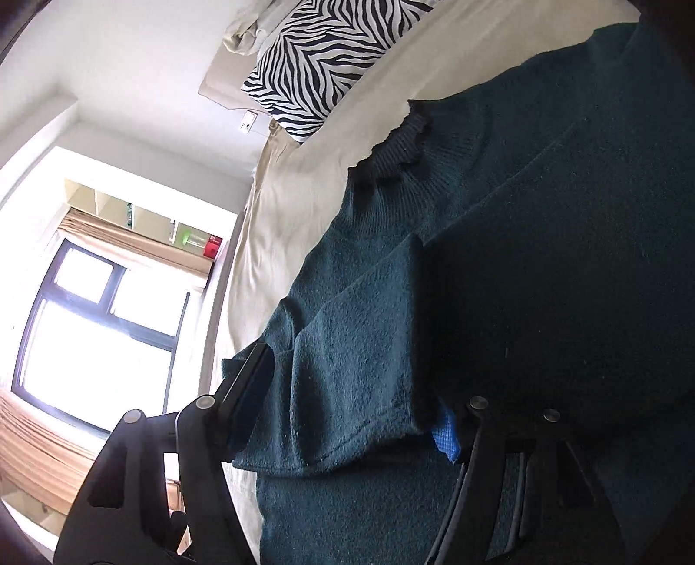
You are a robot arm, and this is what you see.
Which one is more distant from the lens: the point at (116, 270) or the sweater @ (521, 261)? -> the point at (116, 270)
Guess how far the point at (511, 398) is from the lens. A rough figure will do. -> 9cm
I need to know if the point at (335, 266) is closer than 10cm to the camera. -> no
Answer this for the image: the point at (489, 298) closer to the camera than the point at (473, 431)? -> no
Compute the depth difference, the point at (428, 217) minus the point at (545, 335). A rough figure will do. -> 7cm
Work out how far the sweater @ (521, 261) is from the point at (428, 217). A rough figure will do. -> 7cm
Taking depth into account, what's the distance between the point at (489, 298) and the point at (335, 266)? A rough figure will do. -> 14cm
